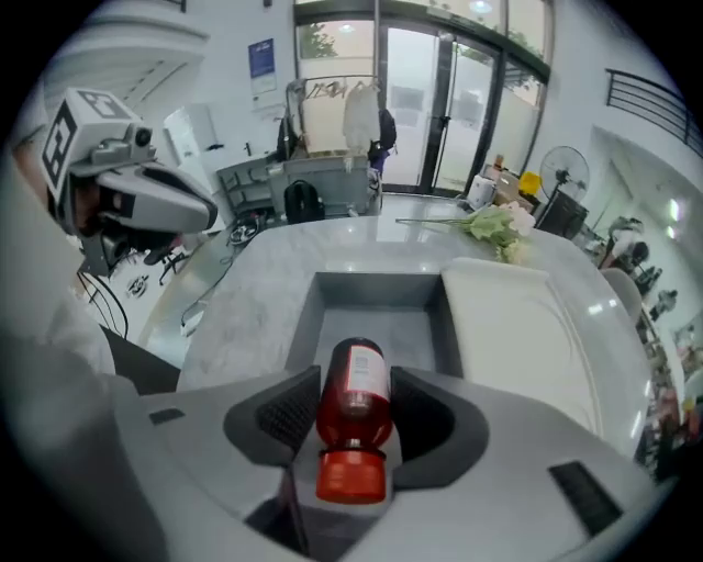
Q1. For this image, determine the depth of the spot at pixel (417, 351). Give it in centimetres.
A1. 15 centimetres

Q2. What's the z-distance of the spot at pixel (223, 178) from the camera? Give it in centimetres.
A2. 144 centimetres

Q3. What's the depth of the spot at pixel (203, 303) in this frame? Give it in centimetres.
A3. 111 centimetres

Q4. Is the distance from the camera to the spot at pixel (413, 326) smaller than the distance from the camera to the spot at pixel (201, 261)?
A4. yes

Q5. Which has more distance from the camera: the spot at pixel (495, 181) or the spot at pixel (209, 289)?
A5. the spot at pixel (495, 181)

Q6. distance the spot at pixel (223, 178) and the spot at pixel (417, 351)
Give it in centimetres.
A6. 246 centimetres

